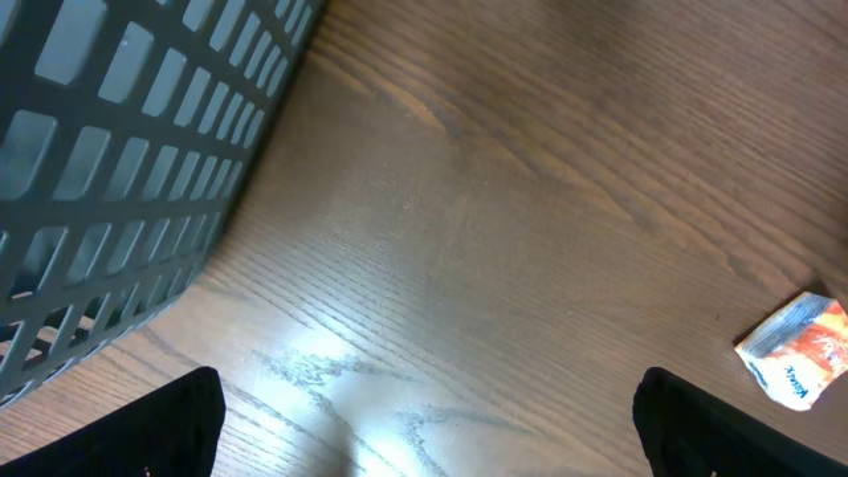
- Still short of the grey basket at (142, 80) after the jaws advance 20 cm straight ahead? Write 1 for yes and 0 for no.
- 0
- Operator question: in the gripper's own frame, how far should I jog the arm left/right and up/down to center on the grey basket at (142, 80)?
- left 9.9 cm and up 5.7 cm
